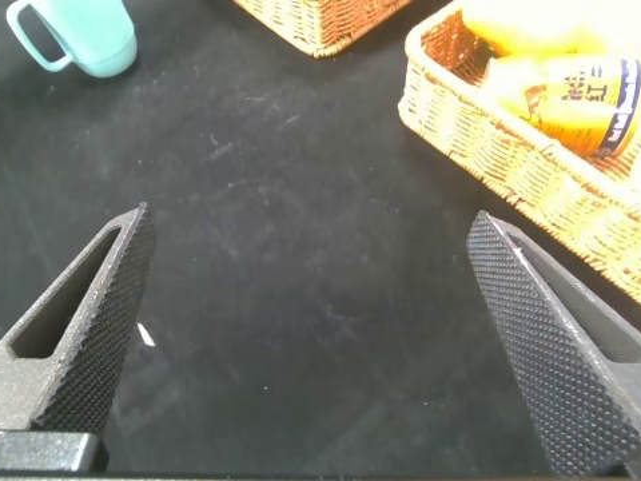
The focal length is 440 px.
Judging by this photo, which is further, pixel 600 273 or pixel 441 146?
pixel 441 146

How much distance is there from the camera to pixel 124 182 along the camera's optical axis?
0.370m

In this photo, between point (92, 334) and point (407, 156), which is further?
point (407, 156)

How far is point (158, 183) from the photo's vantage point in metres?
0.366

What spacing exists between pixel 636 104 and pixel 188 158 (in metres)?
0.321

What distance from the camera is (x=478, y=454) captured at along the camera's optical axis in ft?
0.816

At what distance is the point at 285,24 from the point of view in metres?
0.419

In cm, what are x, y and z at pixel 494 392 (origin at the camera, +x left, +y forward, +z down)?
(-10.2, 26.4, 8.9)

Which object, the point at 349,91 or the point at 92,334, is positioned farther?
the point at 349,91

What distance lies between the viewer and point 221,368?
0.286 meters

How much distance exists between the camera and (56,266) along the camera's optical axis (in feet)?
1.101

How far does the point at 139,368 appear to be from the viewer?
0.291 metres

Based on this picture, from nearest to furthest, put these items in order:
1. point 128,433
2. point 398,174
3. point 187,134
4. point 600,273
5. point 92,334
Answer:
1. point 92,334
2. point 128,433
3. point 600,273
4. point 398,174
5. point 187,134

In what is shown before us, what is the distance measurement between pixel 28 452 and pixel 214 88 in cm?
40.1

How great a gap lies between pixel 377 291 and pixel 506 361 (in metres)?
0.088

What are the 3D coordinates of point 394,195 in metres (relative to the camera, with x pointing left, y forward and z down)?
(-0.055, 0.337, -0.034)

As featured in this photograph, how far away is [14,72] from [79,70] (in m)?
0.086

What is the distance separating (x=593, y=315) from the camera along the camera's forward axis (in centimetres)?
9.5

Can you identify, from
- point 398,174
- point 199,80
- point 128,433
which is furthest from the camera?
point 199,80

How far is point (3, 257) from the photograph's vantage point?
34.5cm

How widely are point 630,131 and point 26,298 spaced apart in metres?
0.444

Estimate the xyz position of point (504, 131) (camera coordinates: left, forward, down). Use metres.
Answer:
(-0.116, 0.288, -0.069)

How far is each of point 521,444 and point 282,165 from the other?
0.832 feet
